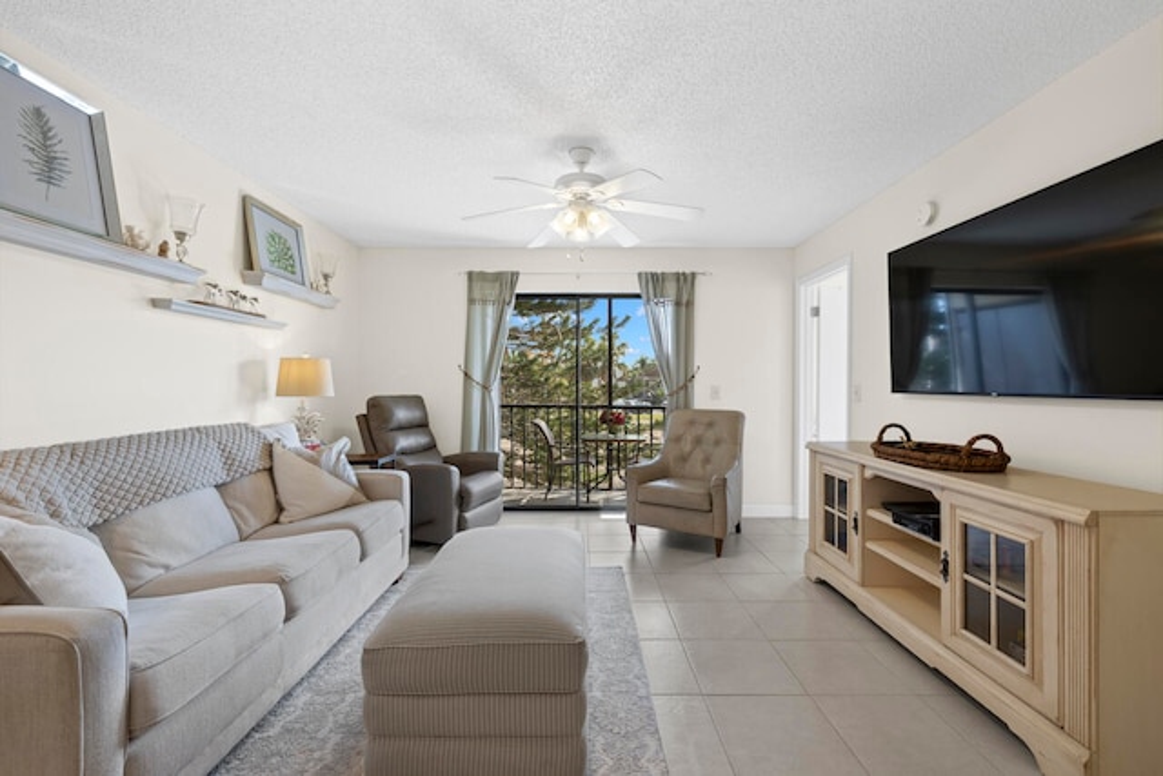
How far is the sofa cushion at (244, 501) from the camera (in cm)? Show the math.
Edges: (242, 477), (265, 527)
True size ≈ 27.4 cm
Apparent size = sqrt((265 - 242)^2 + (527 - 477)^2) = 55 px
Focal length ≈ 550 px
Depth = focal length * true size / apparent size = 550 * 27.4 / 55 = 274.0 cm
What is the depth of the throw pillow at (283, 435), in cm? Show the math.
Edges: (258, 425), (303, 447)
True size ≈ 29.9 cm
Apparent size = sqrt((303 - 258)^2 + (447 - 425)^2) = 50 px
Depth = focal length * true size / apparent size = 550 * 29.9 / 50 = 328.9 cm
